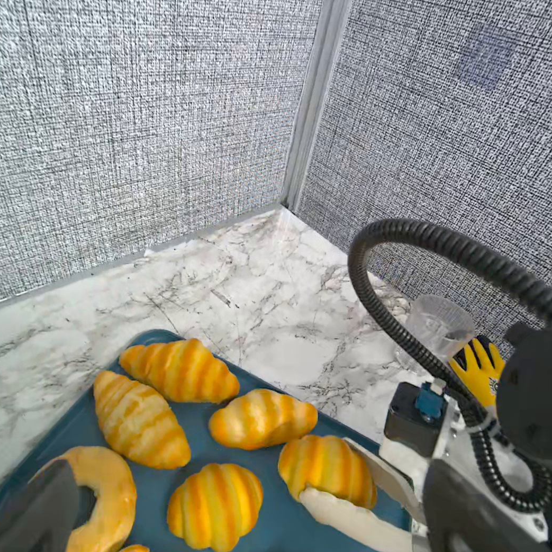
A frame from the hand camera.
Alignment to the blue tray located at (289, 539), two components please: lateral and vertical. Answer in a sentence.
Answer:
Relative to where the gripper currently aims, the blue tray lies 4.5 cm right and 28.9 cm down.
how far in front of the tool tip is the blue tray, along the approach
Answer in a sentence.
Answer:
In the gripper's forward direction, the gap from the tips to the blue tray measures 14.4 cm.
